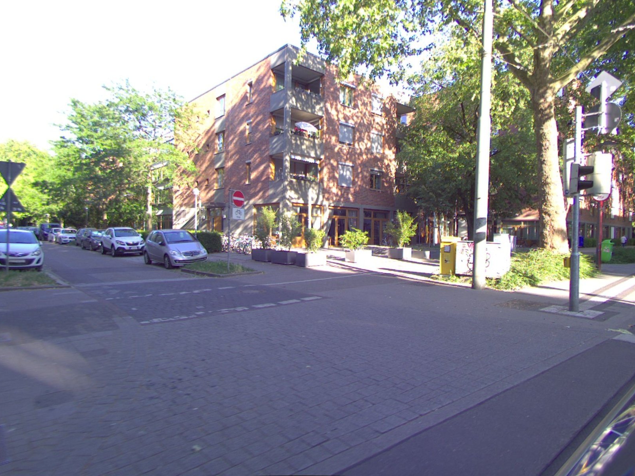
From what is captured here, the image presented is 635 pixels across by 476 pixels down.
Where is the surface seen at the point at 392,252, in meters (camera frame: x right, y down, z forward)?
(3.87, 0.73, 20.66)

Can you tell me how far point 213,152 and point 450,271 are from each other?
2635cm

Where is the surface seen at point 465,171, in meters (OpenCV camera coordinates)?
(12.23, -5.35, 33.10)

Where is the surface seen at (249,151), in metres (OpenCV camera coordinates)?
(-5.18, -6.34, 29.84)

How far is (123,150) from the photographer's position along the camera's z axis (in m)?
28.6

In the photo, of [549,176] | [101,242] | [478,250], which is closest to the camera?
[478,250]

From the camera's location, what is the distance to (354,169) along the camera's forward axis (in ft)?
103

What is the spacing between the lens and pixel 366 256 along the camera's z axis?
61.6 feet

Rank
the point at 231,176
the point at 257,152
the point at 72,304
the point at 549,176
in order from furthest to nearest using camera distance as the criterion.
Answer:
the point at 231,176 > the point at 257,152 > the point at 549,176 > the point at 72,304

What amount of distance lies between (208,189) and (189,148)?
5771 millimetres

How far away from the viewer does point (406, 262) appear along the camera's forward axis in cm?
1851

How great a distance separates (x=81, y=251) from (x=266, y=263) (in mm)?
15503

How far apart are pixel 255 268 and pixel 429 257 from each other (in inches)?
398

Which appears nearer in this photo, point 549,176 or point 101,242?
point 549,176

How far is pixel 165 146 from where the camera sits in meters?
29.9

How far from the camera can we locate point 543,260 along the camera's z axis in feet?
41.7

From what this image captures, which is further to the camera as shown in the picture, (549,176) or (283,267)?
(283,267)

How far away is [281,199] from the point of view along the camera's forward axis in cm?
2686

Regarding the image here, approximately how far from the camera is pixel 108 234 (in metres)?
22.6

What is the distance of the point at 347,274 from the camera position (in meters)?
14.0

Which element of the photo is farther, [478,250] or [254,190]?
[254,190]

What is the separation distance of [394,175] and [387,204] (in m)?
2.68

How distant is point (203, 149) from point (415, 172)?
1893 centimetres
